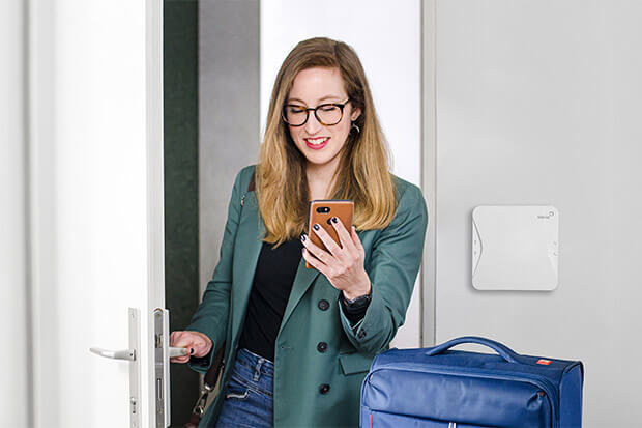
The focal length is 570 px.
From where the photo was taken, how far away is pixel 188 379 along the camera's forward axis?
6.46ft

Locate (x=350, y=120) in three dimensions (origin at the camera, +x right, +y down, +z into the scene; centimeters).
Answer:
(7, -23, 140)

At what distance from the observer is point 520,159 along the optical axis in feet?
4.78

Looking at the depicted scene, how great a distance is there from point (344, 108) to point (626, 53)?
728 millimetres

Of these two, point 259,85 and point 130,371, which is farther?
point 259,85

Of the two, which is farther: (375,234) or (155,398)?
(375,234)

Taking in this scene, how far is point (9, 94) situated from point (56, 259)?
391 mm

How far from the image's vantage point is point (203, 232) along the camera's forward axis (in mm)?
1521

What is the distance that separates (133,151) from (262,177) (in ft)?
1.41

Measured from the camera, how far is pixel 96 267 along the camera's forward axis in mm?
1221

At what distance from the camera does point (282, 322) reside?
137cm

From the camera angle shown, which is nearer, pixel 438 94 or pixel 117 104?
pixel 117 104

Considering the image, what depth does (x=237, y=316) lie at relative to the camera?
1416mm

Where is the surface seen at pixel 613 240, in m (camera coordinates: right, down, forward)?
(0.74, 0.07, 1.44)

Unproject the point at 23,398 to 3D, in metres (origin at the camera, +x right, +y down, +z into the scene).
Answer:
(-0.70, 0.43, 1.34)

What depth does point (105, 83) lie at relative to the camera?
1.17 meters

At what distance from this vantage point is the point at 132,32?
107cm

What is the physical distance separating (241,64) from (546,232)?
89 centimetres

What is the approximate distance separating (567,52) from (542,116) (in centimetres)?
17

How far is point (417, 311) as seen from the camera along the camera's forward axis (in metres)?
1.45

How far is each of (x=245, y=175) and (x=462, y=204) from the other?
56 centimetres

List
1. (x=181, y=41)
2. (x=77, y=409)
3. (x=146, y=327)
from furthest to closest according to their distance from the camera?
(x=181, y=41)
(x=77, y=409)
(x=146, y=327)

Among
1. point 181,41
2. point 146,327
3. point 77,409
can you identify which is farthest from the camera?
point 181,41
